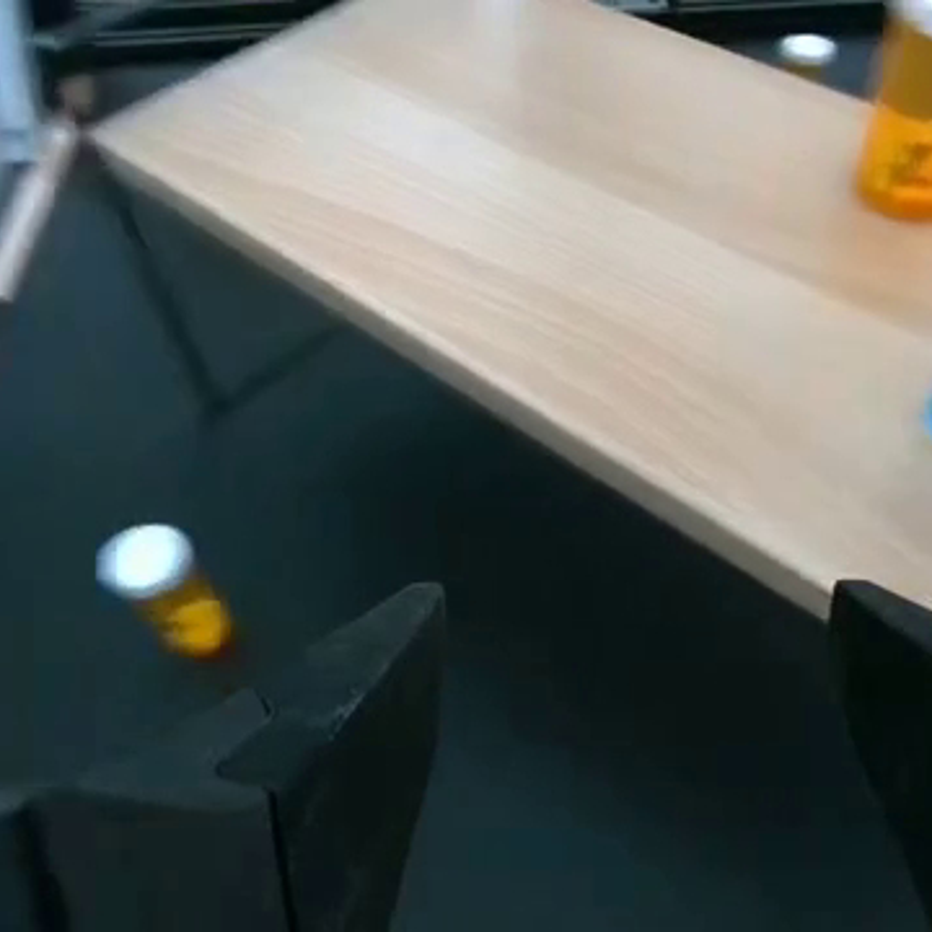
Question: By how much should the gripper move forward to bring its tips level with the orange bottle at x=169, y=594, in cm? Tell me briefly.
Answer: 16.7 cm ahead.

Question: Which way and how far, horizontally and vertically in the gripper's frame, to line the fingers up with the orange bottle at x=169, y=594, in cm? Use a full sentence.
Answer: The gripper should go 14.8 cm to the left and 9.0 cm down.

